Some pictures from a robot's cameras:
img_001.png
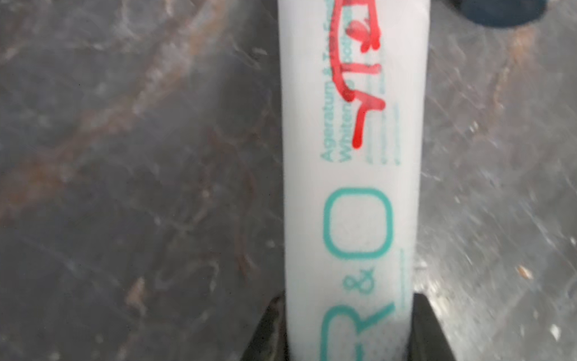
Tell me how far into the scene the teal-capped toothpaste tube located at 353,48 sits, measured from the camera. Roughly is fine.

0.09 m

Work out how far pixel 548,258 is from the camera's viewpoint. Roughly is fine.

0.14 m

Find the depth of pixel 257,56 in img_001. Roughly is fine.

0.12 m

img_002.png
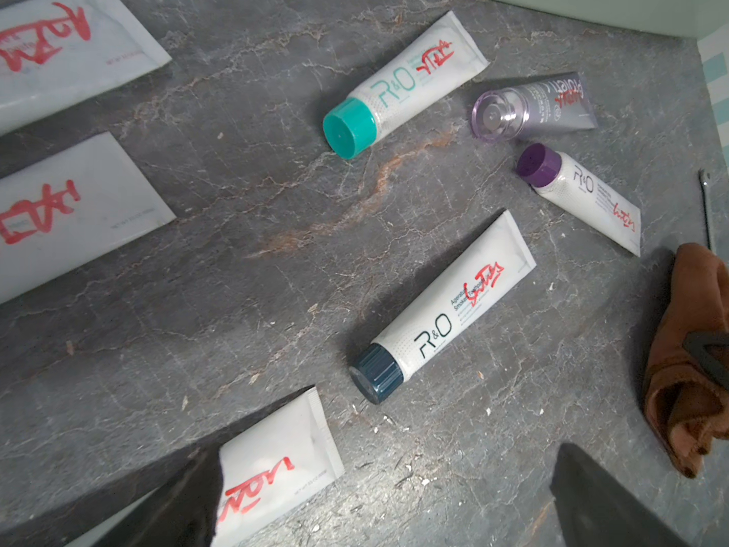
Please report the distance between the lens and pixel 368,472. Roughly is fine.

0.20 m

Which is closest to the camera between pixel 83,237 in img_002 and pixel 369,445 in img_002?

pixel 83,237 in img_002

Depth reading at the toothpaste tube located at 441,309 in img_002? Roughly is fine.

0.21 m

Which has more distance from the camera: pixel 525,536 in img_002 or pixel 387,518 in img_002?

pixel 525,536 in img_002

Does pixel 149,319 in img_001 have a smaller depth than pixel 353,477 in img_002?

yes

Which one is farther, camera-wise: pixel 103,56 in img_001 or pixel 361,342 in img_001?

pixel 103,56 in img_001

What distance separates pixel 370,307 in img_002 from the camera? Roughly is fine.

0.22 m

